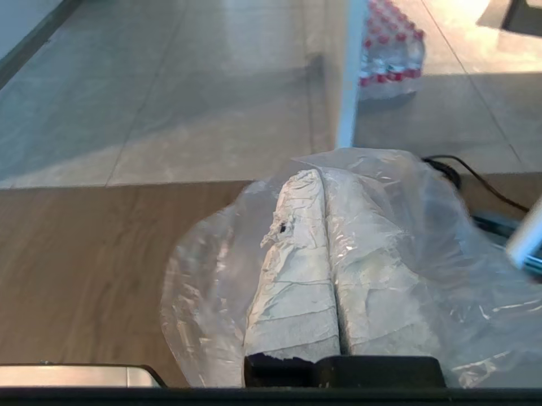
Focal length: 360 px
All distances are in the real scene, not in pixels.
> Please estimate how far point [435, 105] lies from point [512, 211].
approx 478 mm
> What's the camera's distance to point [0, 123]?
1311 mm.
> How far from the camera would you say point [52, 209] is?
The depth is 1028 mm.
> Quick one: depth of point [499, 135]?
About 1105 mm.
